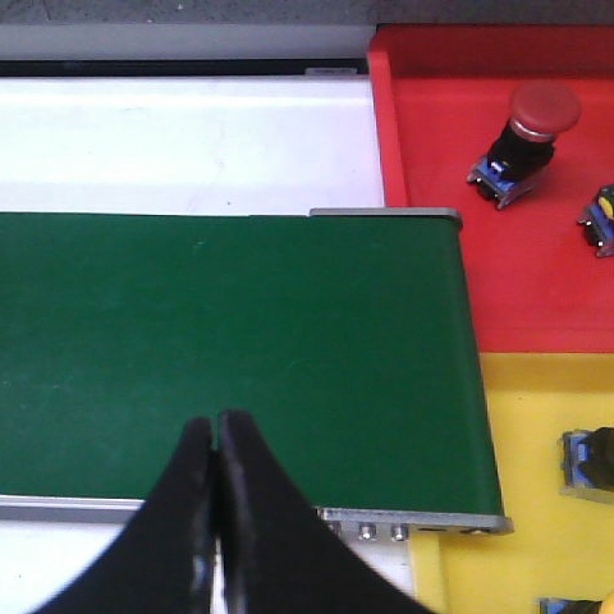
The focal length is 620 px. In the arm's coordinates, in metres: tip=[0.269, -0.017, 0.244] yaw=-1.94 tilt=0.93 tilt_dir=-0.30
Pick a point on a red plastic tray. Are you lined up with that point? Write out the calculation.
Red plastic tray: pixel (543, 293)
Where the gripper would land if it went straight down: (262, 584)
Gap right in the picture: about 0.170 m
Gap up in the picture: about 0.156 m
Picture right, in the arm's axes = (cos(yaw), sin(yaw)) = (cos(-1.94), sin(-1.94)) = (-0.361, -0.933)
Picture up, in the arm's axes = (-sin(yaw), cos(yaw)) = (0.933, -0.361)
Move = gap right * picture right + gap up * picture up = 0.170 * (-0.361, -0.933) + 0.156 * (0.933, -0.361) = (0.084, -0.215) m
Goal = tip + move = (0.269, -0.017) + (0.084, -0.215) = (0.353, -0.232) m
Length of the move = sqrt(0.084^2 + (-0.215)^2) = 0.231 m
Lined up (within 0.02 m)? 0.231 >= 0.02, so no
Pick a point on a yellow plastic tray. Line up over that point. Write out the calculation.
Yellow plastic tray: pixel (566, 550)
Where the gripper would land if it went straight down: (262, 584)
Gap right in the picture: about 0.144 m
Gap up in the picture: about 0.017 m
Picture right, in the arm's axes = (cos(yaw), sin(yaw)) = (cos(-1.94), sin(-1.94)) = (-0.361, -0.933)
Picture up, in the arm's axes = (-sin(yaw), cos(yaw)) = (0.933, -0.361)
Move = gap right * picture right + gap up * picture up = 0.144 * (-0.361, -0.933) + 0.017 * (0.933, -0.361) = (-0.036, -0.140) m
Goal = tip + move = (0.269, -0.017) + (-0.036, -0.140) = (0.233, -0.157) m
Length of the move = sqrt((-0.036)^2 + (-0.140)^2) = 0.145 m
Already lined up (within 0.02 m)? 0.145 >= 0.02, so no
